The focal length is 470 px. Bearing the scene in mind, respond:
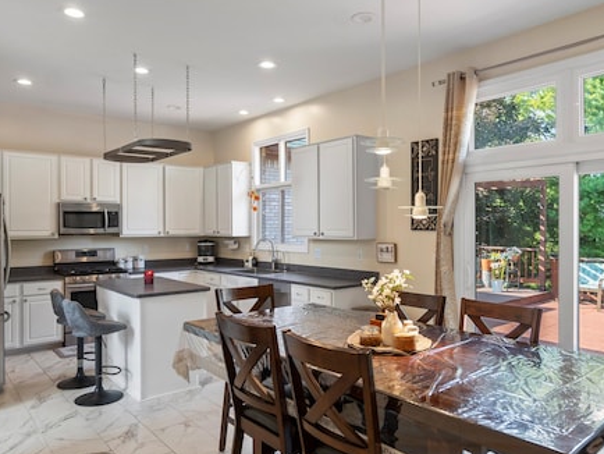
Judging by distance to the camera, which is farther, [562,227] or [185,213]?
[185,213]

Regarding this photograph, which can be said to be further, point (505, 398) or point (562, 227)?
point (562, 227)

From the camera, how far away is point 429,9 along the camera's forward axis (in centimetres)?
322

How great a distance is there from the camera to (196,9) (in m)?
3.27

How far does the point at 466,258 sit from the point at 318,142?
2.11 metres

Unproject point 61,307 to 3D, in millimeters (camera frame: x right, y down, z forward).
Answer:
(-1979, 662, 3985)

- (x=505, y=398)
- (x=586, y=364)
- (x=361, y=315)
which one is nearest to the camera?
(x=505, y=398)

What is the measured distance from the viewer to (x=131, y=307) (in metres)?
4.06

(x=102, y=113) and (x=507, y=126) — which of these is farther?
(x=102, y=113)

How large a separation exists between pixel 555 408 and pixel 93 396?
11.8ft

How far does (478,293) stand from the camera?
3991mm

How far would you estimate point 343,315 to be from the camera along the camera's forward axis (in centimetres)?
310

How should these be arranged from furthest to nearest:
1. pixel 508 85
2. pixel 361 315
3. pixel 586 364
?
pixel 508 85
pixel 361 315
pixel 586 364

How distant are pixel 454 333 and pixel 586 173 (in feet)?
5.69

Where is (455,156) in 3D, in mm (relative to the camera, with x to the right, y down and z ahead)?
(1286, -586, 3872)

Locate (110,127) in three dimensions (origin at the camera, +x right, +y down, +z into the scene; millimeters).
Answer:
(-2631, -1377, 6618)

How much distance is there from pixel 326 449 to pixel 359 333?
639 millimetres

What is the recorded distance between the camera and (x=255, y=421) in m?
2.24

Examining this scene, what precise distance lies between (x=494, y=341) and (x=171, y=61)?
11.7ft

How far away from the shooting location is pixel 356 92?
16.3 feet

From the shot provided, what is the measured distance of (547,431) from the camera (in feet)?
4.44

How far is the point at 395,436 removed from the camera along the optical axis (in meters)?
1.69

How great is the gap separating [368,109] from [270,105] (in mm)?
1460
